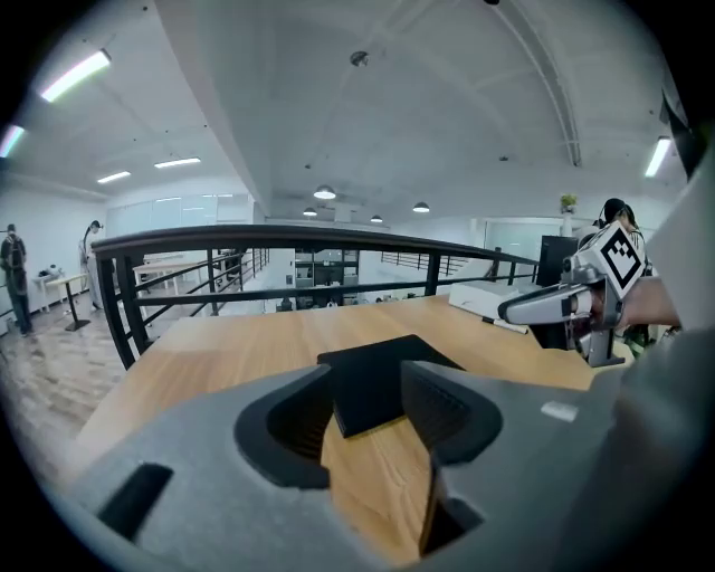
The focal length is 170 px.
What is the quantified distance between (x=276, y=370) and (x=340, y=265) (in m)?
7.480

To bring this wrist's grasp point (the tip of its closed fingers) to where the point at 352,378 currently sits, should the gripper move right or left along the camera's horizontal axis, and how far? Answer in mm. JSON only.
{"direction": "left", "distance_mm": 26}

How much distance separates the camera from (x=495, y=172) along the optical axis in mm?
3538

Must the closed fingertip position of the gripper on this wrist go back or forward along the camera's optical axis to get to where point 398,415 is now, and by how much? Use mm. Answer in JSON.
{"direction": "forward", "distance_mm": 69}

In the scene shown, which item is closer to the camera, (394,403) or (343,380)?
(394,403)

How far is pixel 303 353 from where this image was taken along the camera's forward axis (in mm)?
300

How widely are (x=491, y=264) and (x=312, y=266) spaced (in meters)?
6.767

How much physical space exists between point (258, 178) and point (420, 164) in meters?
4.204

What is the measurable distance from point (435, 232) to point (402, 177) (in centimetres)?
238.0

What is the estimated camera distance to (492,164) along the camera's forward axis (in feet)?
11.137

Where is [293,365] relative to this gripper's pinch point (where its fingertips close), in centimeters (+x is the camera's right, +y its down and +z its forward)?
(-13.1, 9.2, 15.3)

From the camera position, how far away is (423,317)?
0.502 meters

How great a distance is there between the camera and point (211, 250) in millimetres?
1352

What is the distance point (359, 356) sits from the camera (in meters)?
0.290

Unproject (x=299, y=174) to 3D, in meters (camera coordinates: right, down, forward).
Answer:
(-2.079, -3.505, 4.740)

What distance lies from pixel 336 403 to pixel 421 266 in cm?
697.0

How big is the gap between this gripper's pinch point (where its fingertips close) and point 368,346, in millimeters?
226

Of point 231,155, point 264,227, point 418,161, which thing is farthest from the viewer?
point 418,161

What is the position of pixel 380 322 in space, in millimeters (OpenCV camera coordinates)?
(46, 112, 462)

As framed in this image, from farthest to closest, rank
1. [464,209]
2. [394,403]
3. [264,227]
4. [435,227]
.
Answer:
[435,227], [464,209], [264,227], [394,403]

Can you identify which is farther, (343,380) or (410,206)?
(410,206)

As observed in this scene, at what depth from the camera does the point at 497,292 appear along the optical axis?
503 millimetres

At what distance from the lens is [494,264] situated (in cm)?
388.4

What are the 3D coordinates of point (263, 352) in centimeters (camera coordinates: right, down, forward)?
(-19.6, 13.6, 28.5)

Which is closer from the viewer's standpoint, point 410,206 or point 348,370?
point 348,370

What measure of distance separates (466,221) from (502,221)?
1321mm

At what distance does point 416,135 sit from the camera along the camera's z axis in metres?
2.923
